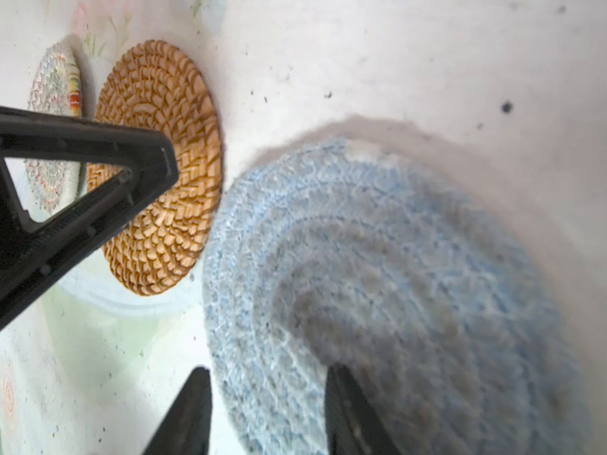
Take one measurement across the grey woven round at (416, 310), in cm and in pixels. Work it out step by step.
Actual size: about 10.6 cm
Edge pixels: (204, 310), (560, 310)
Size in the image = 560 - 204 = 356 px
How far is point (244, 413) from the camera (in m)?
0.12
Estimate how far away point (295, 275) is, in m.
0.11
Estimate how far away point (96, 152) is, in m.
0.11
